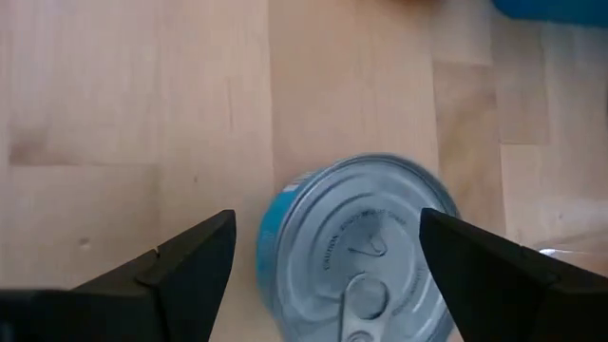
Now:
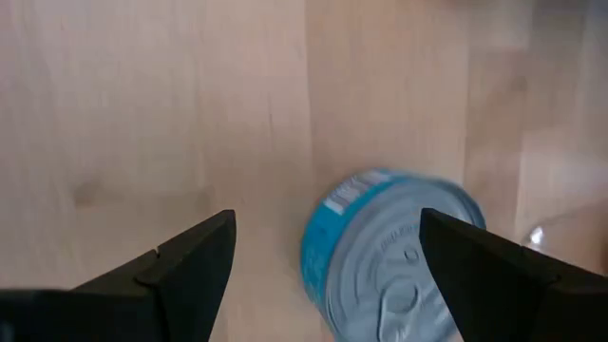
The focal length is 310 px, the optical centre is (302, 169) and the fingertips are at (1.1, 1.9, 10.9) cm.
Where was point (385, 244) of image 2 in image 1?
[345, 229]
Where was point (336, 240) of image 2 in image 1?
[286, 221]
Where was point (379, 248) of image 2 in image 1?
[338, 232]
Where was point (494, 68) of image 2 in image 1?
[458, 81]
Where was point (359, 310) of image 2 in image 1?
[315, 313]
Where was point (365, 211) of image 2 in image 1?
[320, 188]
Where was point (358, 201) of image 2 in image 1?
[314, 179]
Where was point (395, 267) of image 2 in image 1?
[359, 260]
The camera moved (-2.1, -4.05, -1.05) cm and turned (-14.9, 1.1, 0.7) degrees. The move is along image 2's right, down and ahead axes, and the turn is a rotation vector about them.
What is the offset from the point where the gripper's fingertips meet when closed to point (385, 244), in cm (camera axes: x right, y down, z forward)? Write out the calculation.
In image 1: (345, 229)
Lens distortion: small
With the camera's turn undone = (345, 229) rotated by (14.9, -1.1, -0.7) degrees = (339, 147)
Shift in y = 147 − 244 = -97 px
Pixels from centre = 147 − 169 = -22 px
Depth = (focal length × move down − pixels from centre × move ahead) ÷ shift = (310 × (-4.05) − (-22) × (-1.05)) ÷ (-97) = (-1255.5 − 23.1) ÷ (-97) = -1278.6 ÷ (-97) = 13.2 cm
Right of the camera = (x − centre x) × depth ÷ focal length = (385 − 302) × 13.2 ÷ 310 = 3.5 cm
Down from the camera = (y − centre y) × depth ÷ focal length = (244 − 169) × 13.2 ÷ 310 = 3.2 cm
Offset = (right, down, depth) − fingertips = (3.5, 3.2, 13.2) − (1.1, 1.9, 10.9) = (2.4, 1.3, 2.3) cm
Is that point where the fingertips would close? no
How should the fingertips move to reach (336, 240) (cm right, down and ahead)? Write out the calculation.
In image 1: (286, 221)
Lens distortion: small
With the camera's turn undone = (286, 221) rotated by (14.9, -1.1, -0.7) degrees = (280, 140)
Shift in y = 140 − 240 = -100 px
Pixels from centre = 140 − 169 = -29 px
Depth = (focal length × move down − pixels from centre × move ahead) ÷ shift = (310 × (-4.05) − (-29) × (-1.05)) ÷ (-100) = (-1255.5 − 30.45) ÷ (-100) = -1285.95 ÷ (-100) = 12.9 cm
Right of the camera = (x − centre x) × depth ÷ focal length = (336 − 302) × 12.9 ÷ 310 = 1.4 cm
Down from the camera = (y − centre y) × depth ÷ focal length = (240 − 169) × 12.9 ÷ 310 = 3.0 cm
Offset = (right, down, depth) − fingertips = (1.4, 3.0, 12.9) − (1.1, 1.9, 10.9) = (0.3, 1.1, 2.0) cm
Is that point where the fingertips would close? maybe
